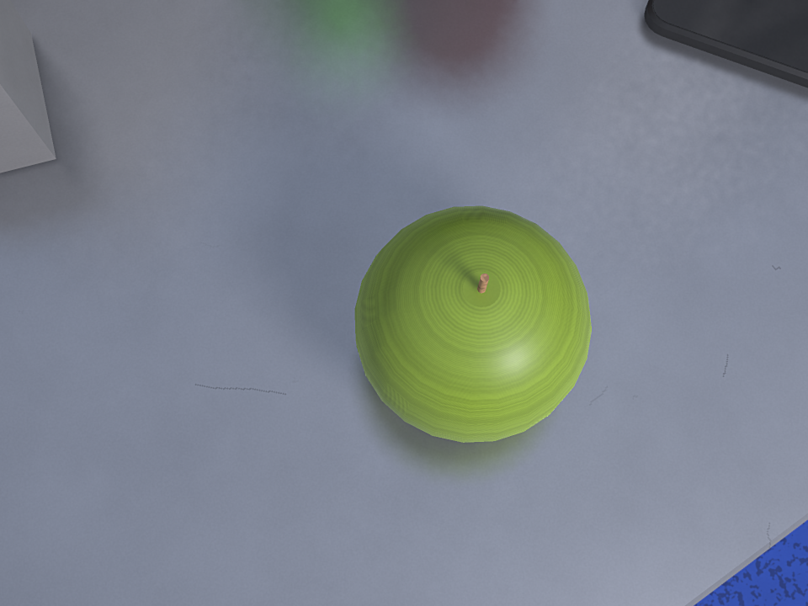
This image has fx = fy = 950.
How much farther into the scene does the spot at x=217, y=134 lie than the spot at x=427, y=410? 84 mm
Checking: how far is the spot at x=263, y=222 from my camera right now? 360 mm
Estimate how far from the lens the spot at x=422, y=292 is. 280 mm
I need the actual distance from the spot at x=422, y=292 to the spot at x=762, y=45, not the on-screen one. 195 mm
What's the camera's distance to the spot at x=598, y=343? 347 mm
